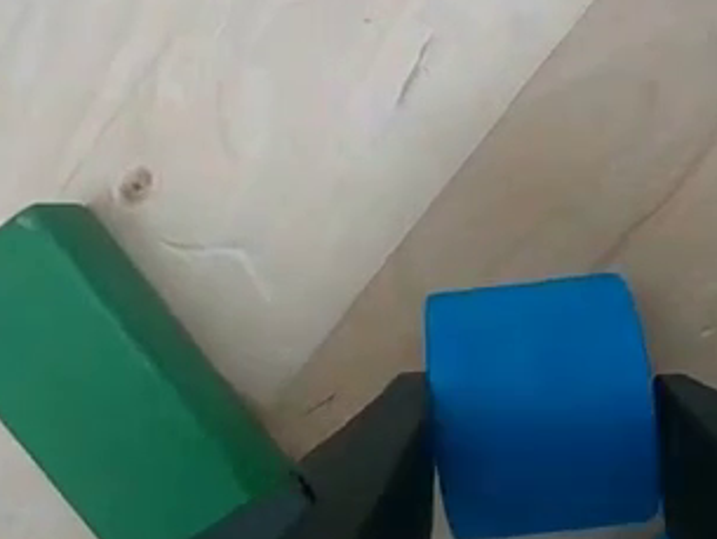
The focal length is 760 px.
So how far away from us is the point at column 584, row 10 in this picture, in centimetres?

approximately 11 centimetres

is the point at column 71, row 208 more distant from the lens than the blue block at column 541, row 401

yes

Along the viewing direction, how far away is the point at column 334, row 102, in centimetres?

approximately 12 centimetres

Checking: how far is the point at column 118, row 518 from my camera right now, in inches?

approximately 5 inches

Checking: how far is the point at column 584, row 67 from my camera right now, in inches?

approximately 4 inches

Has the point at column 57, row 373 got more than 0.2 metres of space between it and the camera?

no

